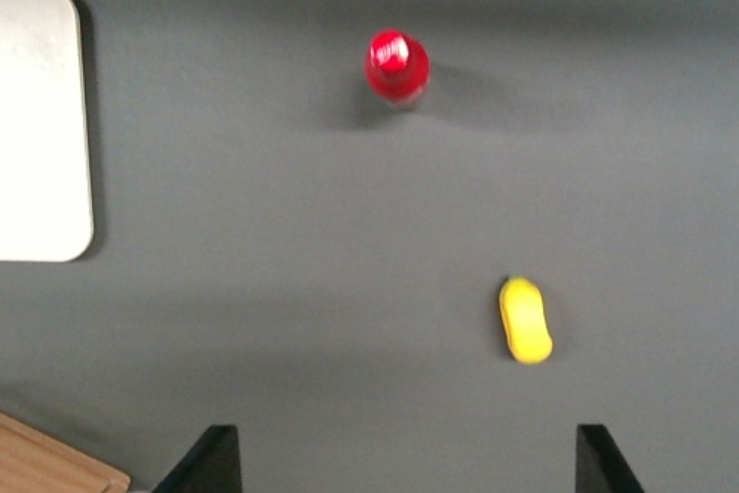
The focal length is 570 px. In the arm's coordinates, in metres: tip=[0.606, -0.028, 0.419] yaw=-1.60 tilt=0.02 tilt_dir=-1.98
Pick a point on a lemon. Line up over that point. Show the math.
Lemon: at (526, 321)
Where the gripper would land: (421, 235)
Error right in the picture ≈ 0.097 m
Error up in the picture ≈ -0.078 m
Picture right, in the arm's axes = (cos(yaw), sin(yaw)) = (cos(-1.60), sin(-1.60)) = (-0.029, -1.000)
Picture up, in the arm's axes = (-sin(yaw), cos(yaw)) = (1.000, -0.029)
Move = error right × picture right + error up × picture up = 0.097 × (-0.029, -1.000) + (-0.078) × (1.000, -0.029) = (-0.081, -0.095) m
New position = tip + move = (0.606, -0.028) + (-0.081, -0.095) = (0.525, -0.123) m
Length of the move = √((-0.081)² + (-0.095)²) = 0.125 m
Lined up to begin with (within 0.02 m)? 0.125 ≥ 0.02, so no
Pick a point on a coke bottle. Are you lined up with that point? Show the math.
Coke bottle: at (396, 66)
Where the gripper would land: (421, 235)
Error right in the picture ≈ -0.011 m
Error up in the picture ≈ 0.137 m
Picture right, in the arm's axes = (cos(yaw), sin(yaw)) = (cos(-1.60), sin(-1.60)) = (-0.029, -1.000)
Picture up, in the arm's axes = (-sin(yaw), cos(yaw)) = (1.000, -0.029)
Move = error right × picture right + error up × picture up = -0.011 × (-0.029, -1.000) + 0.137 × (1.000, -0.029) = (0.137, 0.007) m
New position = tip + move = (0.606, -0.028) + (0.137, 0.007) = (0.743, -0.021) m
Length of the move = √(0.137² + 0.007²) = 0.137 m
Lined up (within 0.02 m)? 0.137 ≥ 0.02, so no
